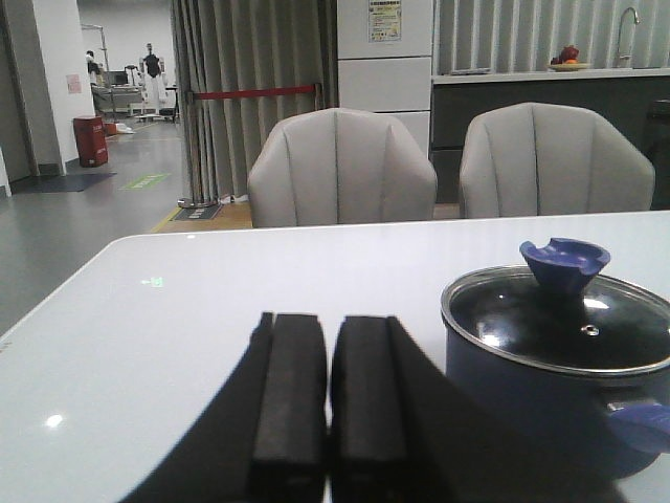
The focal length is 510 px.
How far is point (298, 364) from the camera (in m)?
0.093
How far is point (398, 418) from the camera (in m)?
0.083
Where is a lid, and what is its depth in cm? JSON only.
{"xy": [608, 330], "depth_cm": 34.6}
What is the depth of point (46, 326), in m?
0.589
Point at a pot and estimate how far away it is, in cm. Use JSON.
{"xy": [559, 348], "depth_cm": 33.2}
